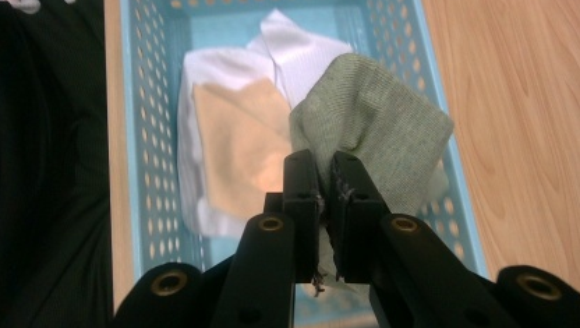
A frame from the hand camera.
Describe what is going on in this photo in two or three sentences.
A black gripper is pinching a grey-green knitted cloth above a light blue plastic basket with holes in its sides. White and peach fabric items lie in the basket, which sits on a light wood-grain surface. Black fabric is visible along the left side.
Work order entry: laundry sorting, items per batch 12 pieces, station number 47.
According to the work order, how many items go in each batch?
12 pieces
Depth order question: does the white cloth @ [219, 73] come after the blue basket @ [144, 122] going away from the camera? Yes or no?
yes
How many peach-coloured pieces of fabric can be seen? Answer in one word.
One
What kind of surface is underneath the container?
A light wood-grain surface
